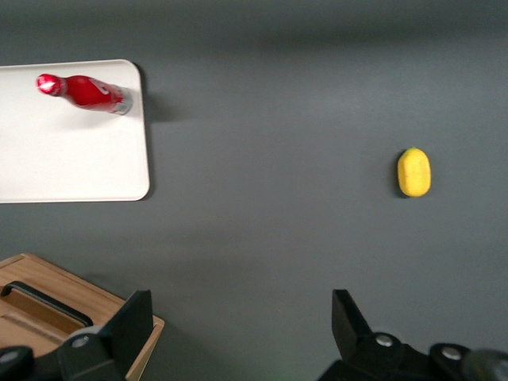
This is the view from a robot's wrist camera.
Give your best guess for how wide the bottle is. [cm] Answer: 4.7 centimeters
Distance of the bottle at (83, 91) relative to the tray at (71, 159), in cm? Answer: 20.6 centimeters
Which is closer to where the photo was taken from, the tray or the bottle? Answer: the bottle
